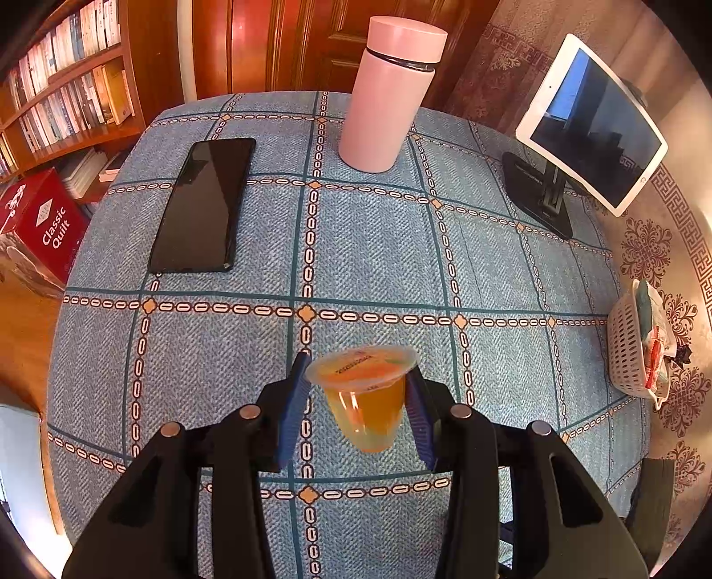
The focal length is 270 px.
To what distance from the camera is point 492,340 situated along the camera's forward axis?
21.6cm

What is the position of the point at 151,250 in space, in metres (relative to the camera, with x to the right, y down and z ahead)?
(-0.168, -0.034, 0.180)

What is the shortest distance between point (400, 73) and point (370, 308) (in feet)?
0.623

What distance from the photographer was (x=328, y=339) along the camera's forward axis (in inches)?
7.43

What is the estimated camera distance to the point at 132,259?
0.581ft

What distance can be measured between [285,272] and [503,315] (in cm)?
19.8

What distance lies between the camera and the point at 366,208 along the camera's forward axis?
0.801ft

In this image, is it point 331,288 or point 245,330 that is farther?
point 331,288

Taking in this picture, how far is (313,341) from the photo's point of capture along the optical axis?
7.32 inches

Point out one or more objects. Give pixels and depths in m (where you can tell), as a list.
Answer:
- black stand [552, 194]: 0.297 m
- orange jelly cup [363, 397]: 0.094 m
- blue checked tablecloth [378, 250]: 0.228 m
- red box [40, 223]
- pink flask [387, 94]: 0.183 m
- white perforated basket [628, 352]

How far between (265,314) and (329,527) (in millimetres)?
158

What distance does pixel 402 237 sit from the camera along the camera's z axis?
0.238m

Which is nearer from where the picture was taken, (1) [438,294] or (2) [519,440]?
(2) [519,440]

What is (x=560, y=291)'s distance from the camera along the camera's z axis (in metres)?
0.263

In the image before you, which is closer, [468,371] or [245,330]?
[245,330]

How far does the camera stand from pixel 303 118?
0.955ft

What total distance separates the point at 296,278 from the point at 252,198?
92 mm

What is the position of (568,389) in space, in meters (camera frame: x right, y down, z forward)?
(0.231, 0.104, 0.211)
